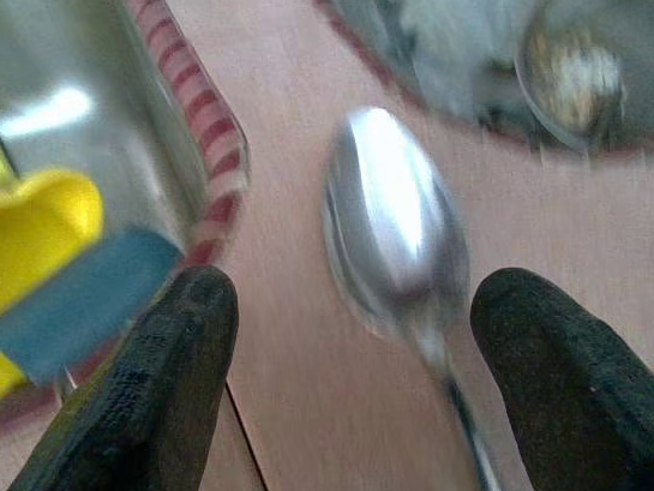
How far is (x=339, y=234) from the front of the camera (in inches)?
5.89

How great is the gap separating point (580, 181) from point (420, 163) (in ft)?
0.226

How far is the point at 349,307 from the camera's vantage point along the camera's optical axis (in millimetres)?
138

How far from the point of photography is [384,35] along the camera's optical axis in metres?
0.401

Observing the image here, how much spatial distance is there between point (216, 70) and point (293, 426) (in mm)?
150

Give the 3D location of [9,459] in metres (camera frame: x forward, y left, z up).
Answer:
(0.112, 0.076, -0.051)

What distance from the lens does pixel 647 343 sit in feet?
0.443

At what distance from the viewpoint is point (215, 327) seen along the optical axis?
0.277 feet

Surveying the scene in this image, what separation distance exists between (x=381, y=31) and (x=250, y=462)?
369 millimetres

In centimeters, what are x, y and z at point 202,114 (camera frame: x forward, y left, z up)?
(19.1, 5.0, 5.2)

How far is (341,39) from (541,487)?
19.6 cm

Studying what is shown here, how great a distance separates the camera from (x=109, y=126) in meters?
0.369

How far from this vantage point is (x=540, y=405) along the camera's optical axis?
0.247ft

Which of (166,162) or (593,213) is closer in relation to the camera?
(593,213)

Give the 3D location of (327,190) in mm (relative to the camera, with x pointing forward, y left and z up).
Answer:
(161, 0, 18)

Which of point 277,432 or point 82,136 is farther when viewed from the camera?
point 82,136

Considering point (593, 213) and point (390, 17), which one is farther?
point (390, 17)

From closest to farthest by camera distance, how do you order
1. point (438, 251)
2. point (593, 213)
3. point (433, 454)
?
point (433, 454) → point (438, 251) → point (593, 213)

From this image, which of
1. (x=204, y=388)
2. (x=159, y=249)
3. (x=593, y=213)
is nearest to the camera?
(x=204, y=388)

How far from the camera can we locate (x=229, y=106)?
0.624 ft

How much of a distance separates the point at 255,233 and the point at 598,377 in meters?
0.110

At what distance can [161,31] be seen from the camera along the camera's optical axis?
0.727ft

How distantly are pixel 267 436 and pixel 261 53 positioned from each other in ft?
0.526
